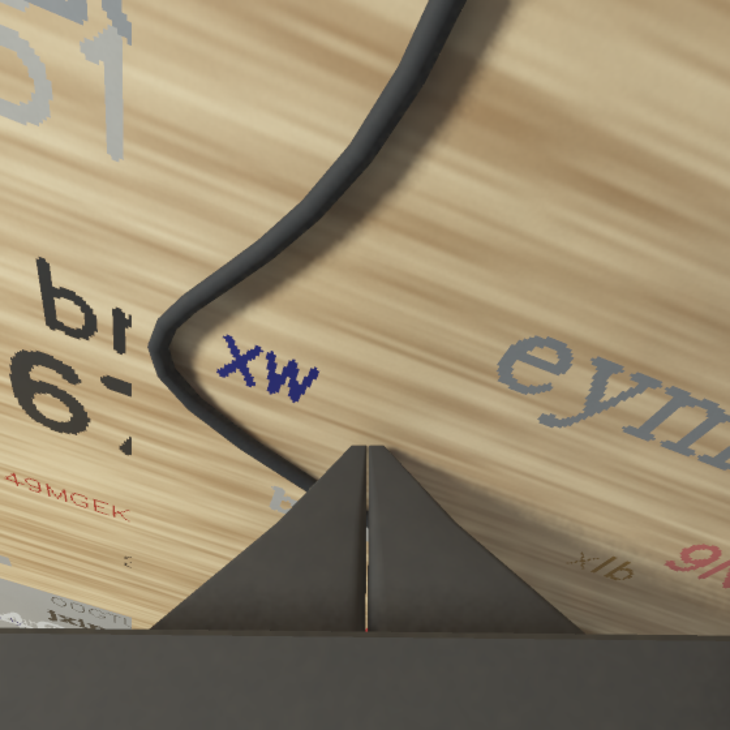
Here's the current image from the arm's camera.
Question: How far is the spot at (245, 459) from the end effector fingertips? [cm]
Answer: 3.0 cm

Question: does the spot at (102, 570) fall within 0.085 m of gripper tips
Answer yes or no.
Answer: no

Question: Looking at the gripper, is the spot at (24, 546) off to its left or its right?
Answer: left

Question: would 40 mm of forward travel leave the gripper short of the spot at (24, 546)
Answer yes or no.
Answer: no

